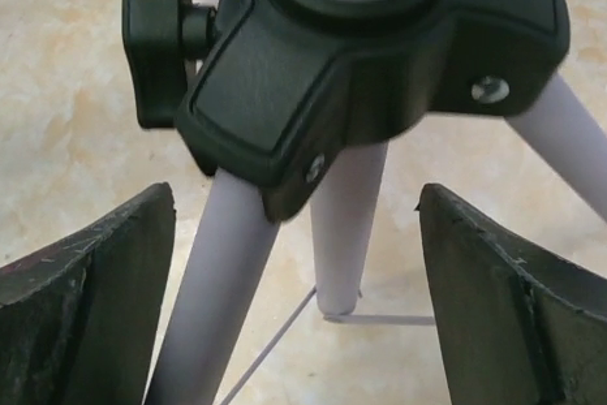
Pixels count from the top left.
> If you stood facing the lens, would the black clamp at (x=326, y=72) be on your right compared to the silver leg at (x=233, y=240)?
no
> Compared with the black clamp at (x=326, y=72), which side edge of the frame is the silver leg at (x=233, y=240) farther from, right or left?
right
